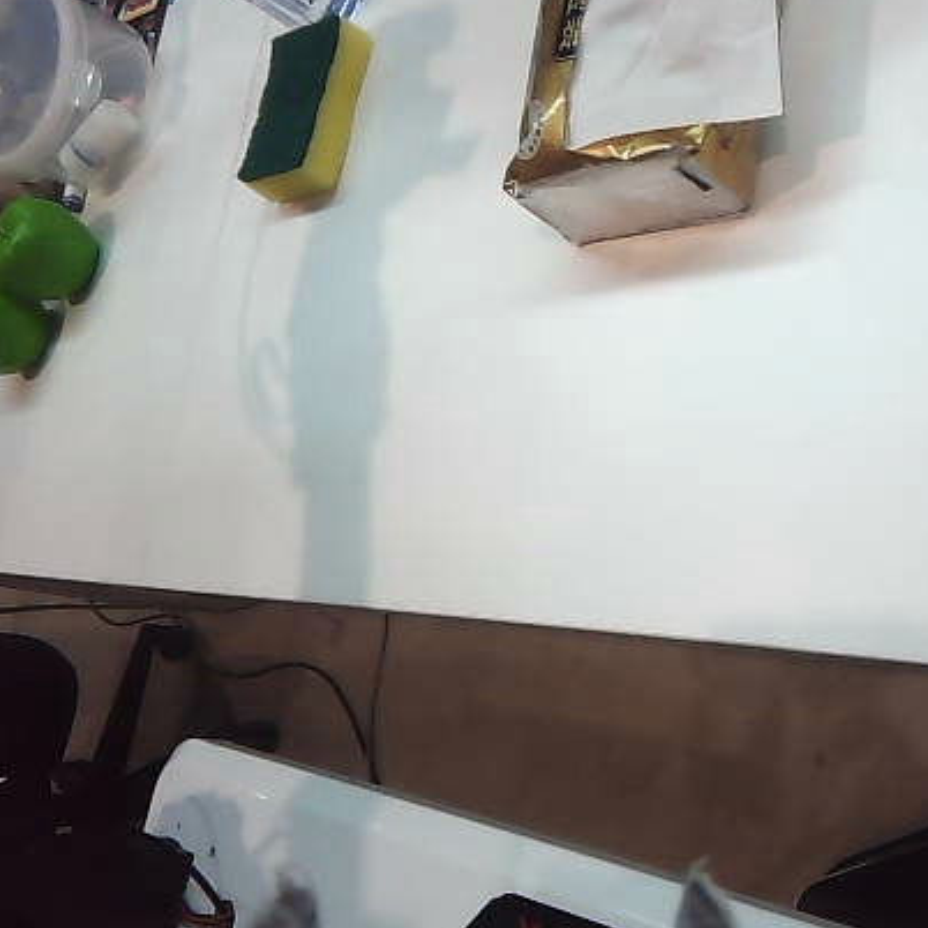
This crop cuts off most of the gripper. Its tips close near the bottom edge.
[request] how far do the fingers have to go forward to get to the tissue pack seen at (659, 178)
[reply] ~0.36 meters
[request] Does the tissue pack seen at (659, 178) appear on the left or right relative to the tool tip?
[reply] right
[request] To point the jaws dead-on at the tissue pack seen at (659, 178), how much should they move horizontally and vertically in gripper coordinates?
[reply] 0.02 meters right, 0.03 meters down
